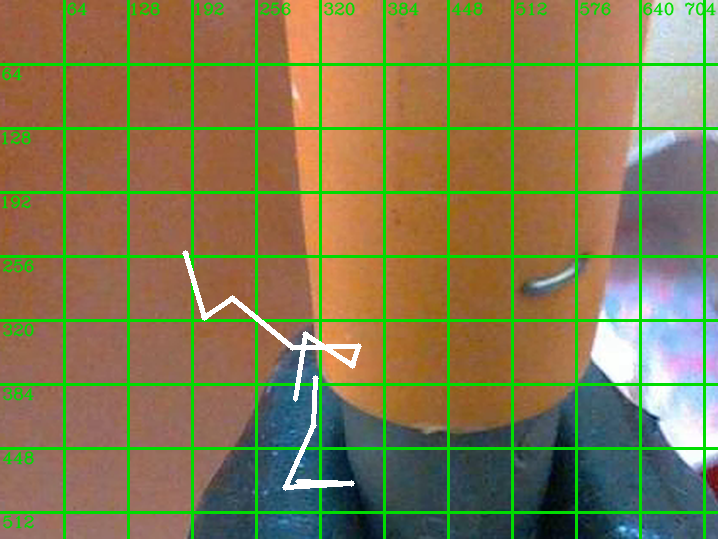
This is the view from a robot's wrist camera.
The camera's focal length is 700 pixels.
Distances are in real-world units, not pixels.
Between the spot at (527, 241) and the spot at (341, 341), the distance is 1.7 cm.
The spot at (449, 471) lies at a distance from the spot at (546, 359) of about 1.3 cm.
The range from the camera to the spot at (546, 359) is 5.7 cm.
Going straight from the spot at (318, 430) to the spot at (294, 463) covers 0.5 cm.
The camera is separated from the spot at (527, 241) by 5.3 cm.
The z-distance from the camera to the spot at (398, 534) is 6.5 cm.
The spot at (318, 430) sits 6.7 cm from the camera.
